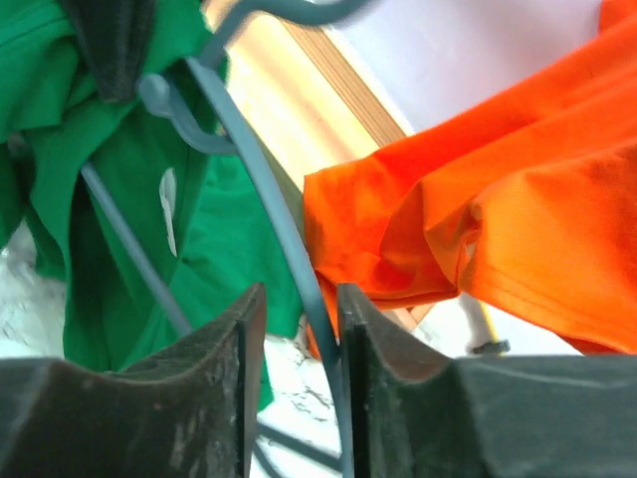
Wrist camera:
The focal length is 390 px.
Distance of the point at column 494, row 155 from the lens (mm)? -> 263 millimetres
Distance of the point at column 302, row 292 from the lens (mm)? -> 126 millimetres
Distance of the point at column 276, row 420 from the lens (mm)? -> 327 millimetres
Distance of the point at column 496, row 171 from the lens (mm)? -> 255 millimetres
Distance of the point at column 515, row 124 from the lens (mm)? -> 353 millimetres
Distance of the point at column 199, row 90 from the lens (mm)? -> 140 millimetres
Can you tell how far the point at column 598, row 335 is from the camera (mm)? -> 138 millimetres
